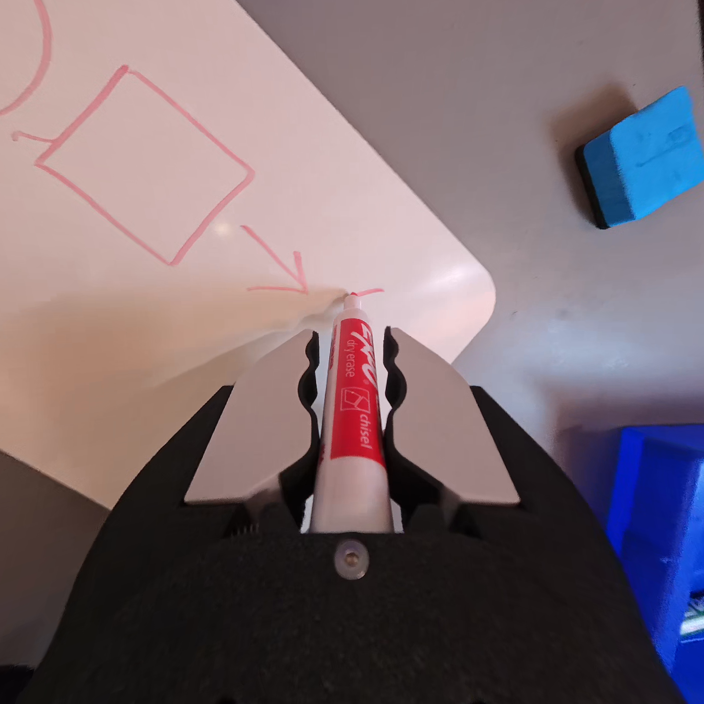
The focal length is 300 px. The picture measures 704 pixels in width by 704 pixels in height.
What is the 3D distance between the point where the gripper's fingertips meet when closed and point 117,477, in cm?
14.2

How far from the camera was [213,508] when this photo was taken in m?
0.061

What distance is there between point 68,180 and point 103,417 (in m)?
0.110

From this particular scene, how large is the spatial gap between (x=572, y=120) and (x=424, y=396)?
18.8 centimetres

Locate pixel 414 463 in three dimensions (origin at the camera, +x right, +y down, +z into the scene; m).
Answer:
(0.015, 0.026, 0.069)

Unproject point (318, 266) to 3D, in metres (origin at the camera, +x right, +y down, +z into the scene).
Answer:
(-0.017, -0.044, 0.154)

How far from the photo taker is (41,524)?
152mm

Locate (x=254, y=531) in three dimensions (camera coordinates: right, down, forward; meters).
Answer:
(-0.022, 0.040, 0.066)

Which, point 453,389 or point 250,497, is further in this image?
point 453,389

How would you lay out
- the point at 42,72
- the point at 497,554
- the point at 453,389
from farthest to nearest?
the point at 42,72, the point at 453,389, the point at 497,554

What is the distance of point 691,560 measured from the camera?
0.156 m

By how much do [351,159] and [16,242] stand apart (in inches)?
6.20

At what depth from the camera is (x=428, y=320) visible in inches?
6.59

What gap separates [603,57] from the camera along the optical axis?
0.160m

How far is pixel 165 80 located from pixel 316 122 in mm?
67

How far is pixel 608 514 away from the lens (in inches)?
8.16

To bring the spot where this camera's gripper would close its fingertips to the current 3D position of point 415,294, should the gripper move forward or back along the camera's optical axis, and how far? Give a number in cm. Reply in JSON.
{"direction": "forward", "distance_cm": 2.0}

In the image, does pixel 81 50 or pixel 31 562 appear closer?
pixel 81 50

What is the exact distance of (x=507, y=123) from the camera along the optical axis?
0.158 metres

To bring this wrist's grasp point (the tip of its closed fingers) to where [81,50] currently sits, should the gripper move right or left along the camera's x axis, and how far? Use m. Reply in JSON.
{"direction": "left", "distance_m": 0.114}

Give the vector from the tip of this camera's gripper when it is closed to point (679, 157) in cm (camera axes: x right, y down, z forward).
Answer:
(17.1, -9.3, 1.0)

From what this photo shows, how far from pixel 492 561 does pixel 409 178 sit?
16.4 cm

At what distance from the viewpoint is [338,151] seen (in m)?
0.147

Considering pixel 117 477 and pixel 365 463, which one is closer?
pixel 365 463

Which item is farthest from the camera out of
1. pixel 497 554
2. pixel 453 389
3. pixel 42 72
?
pixel 42 72

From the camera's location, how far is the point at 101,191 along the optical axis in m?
0.133

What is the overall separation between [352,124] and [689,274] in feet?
0.756
